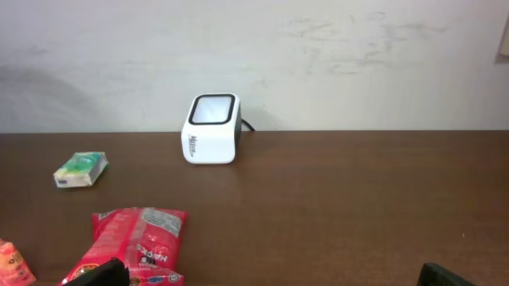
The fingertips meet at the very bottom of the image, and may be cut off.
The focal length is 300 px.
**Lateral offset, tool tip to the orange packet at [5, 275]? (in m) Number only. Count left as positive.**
0.254

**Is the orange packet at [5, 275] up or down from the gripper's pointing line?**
down

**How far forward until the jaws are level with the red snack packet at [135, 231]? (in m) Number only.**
0.178

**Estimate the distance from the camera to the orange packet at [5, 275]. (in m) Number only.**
0.283

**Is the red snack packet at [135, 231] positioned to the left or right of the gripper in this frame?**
left

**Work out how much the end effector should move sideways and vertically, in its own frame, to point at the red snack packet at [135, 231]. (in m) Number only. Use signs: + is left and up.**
0.140, -0.117

